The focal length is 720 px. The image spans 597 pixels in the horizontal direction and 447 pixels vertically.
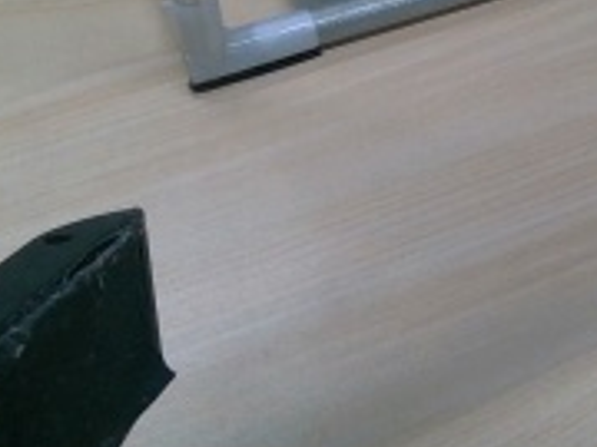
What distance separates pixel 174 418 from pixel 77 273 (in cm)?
8.5

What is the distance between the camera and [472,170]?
18.1 centimetres

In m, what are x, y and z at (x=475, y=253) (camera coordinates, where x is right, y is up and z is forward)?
(0.043, -0.007, 0.168)

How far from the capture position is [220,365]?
0.162 metres

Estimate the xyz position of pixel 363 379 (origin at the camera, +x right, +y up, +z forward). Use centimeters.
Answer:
(1.4, -3.3, 15.6)

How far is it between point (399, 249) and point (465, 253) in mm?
16

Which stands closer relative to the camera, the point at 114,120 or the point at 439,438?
the point at 439,438

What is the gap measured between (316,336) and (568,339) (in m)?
0.056

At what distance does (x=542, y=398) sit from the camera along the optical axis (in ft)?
0.486

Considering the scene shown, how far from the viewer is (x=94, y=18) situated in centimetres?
22.5

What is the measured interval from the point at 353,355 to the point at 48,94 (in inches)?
4.46

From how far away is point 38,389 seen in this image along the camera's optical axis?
0.073 meters

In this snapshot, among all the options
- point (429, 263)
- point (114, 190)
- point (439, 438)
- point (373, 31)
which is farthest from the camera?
point (373, 31)

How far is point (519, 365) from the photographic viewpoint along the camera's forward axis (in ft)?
0.500

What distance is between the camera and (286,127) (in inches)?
7.67

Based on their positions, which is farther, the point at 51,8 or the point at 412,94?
the point at 51,8

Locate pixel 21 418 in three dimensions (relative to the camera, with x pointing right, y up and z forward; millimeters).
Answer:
(-24, -17, 71)

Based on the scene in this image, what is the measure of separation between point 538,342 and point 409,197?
0.048m

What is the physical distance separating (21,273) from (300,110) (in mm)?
126

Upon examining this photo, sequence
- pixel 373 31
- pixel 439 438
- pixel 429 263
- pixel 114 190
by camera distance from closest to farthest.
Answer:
1. pixel 439 438
2. pixel 429 263
3. pixel 114 190
4. pixel 373 31

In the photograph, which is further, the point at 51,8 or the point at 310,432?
the point at 51,8

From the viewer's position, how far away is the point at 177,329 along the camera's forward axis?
0.552 ft

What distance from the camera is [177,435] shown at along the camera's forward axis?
155 millimetres
